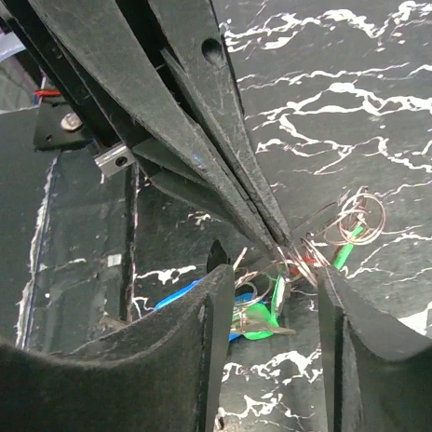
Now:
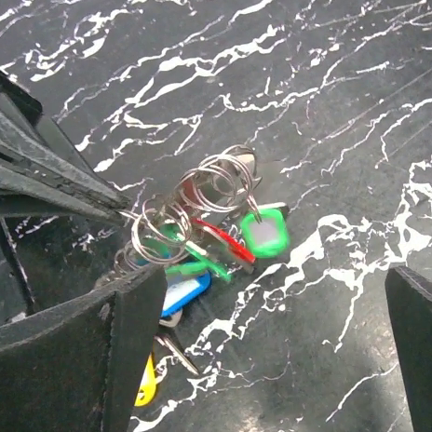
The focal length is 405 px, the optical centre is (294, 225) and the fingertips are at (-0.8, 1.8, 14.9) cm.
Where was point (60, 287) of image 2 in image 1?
[163, 248]
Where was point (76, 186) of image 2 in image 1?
[262, 208]
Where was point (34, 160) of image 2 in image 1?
[243, 168]
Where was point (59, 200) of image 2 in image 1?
[240, 212]
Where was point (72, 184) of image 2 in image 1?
[259, 204]
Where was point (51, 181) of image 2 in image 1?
[245, 192]
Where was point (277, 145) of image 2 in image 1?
[417, 209]
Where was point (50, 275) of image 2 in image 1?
[158, 233]
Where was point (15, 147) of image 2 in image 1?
[235, 149]
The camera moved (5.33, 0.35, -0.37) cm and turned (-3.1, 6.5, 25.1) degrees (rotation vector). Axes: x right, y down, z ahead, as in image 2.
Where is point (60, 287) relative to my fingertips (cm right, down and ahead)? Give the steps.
Same point in image 1: (163, 248)
Lens distortion: small
Without the rotation = (163, 248) rotated by (3.1, -6.5, -25.1) degrees = (131, 293)
Parallax in x = 131 - 60 = 71 px
Pixels from centre = 131 - 294 = -163 px
Depth = (focal length * move right - pixels from centre * move ahead) / parallax = (405 * 5.33 - (-163) * (-0.37)) / 71 = (2158.65 - 60.31) / 71 = 2098.34 / 71 = 29.6 cm
Right of the camera ~ -17.3 cm
Down from the camera ~ 4.5 cm
Offset = (right, down, depth) - fingertips = (-17.3, 4.5, 29.6) - (-0.8, 1.8, 14.9) = (-16.5, 2.7, 14.7) cm
If I closed now, would that point be between the fingertips? no
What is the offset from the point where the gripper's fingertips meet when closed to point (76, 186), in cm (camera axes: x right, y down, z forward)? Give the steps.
Same point in image 1: (262, 208)
Lens distortion: small
Without the rotation = (262, 208) rotated by (3.1, -6.5, -25.1) degrees = (207, 212)
Parallax in x = 207 - 76 = 131 px
Pixels from centre = 207 - 294 = -87 px
Depth = (focal length * move right - pixels from centre * move ahead) / parallax = (405 * 5.33 - (-87) * (-0.37)) / 131 = (2158.65 - 32.19) / 131 = 2126.46 / 131 = 16.2 cm
Right of the camera = (x - centre x) * depth / focal length = (76 - 294) * 16.2 / 405 = -8.7 cm
Down from the camera = (y - centre y) * depth / focal length = (186 - 225) * 16.2 / 405 = -1.6 cm
Offset = (right, down, depth) - fingertips = (-8.7, -1.6, 16.2) - (-0.8, 1.8, 14.9) = (-7.9, -3.4, 1.3) cm
If I closed now, would that point be between the fingertips? no
